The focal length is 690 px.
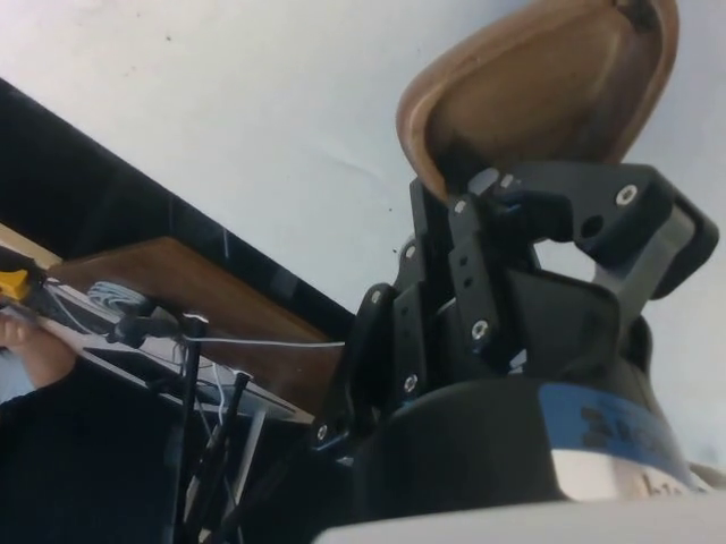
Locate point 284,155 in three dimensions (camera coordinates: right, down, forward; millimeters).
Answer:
(-55, -88, 470)

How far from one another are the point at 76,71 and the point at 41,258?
2.314 feet

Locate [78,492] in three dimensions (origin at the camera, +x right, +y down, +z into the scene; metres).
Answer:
(-0.928, 0.676, 2.255)

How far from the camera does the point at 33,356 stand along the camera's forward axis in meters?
1.543

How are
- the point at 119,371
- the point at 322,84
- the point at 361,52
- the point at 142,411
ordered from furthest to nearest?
the point at 142,411 > the point at 119,371 > the point at 322,84 > the point at 361,52

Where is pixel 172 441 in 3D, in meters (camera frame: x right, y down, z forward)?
(-0.281, 0.230, 1.012)

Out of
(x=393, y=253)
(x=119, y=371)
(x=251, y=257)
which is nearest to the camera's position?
(x=393, y=253)

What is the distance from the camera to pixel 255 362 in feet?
3.713

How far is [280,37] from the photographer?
366 mm

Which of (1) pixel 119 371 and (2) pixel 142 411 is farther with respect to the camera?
(2) pixel 142 411

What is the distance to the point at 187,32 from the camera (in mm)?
388

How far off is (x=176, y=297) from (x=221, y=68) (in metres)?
0.594

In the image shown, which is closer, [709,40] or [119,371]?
[709,40]

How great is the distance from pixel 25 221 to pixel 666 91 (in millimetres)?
992

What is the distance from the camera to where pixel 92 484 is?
87.92 inches

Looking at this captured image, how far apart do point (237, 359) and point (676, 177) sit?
0.892 metres

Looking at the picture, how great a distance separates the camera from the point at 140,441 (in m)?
2.161

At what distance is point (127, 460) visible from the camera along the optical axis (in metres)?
2.185

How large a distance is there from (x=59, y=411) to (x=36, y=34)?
2.125 metres

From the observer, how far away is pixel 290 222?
558 millimetres

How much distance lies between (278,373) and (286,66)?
824mm

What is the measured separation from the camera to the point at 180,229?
80.2 cm
